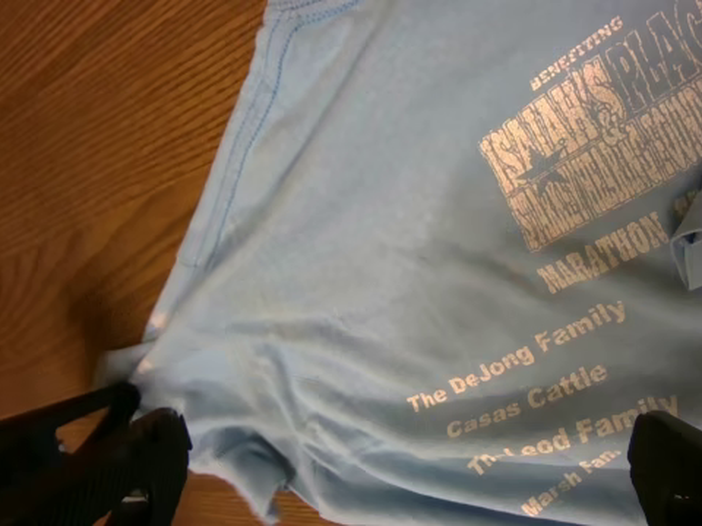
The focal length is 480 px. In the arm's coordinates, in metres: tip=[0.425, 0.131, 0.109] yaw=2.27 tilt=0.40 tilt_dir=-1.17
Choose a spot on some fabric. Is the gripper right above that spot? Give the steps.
Fabric: at (534, 241)
Where the gripper would land: (515, 265)
Gap right in the image ≈ 0.008 m
Gap up in the image ≈ 0.011 m
Image right, in the arm's axes = (cos(yaw), sin(yaw)) = (cos(2.27), sin(2.27)) = (-0.644, 0.765)
Image up, in the arm's axes = (-sin(yaw), cos(yaw)) = (-0.765, -0.644)
Move = gap right * image right + gap up * image up = 0.008 * (-0.644, 0.765) + 0.011 * (-0.765, -0.644) = (-0.014, -0.001) m
New position = tip + move = (0.425, 0.131) + (-0.014, -0.001) = (0.411, 0.130) m
Length of the move = sqrt((-0.014)^2 + (-0.001)^2) = 0.014 m
Lined up (within 0.02 m)? 0.014 < 0.02, so yes
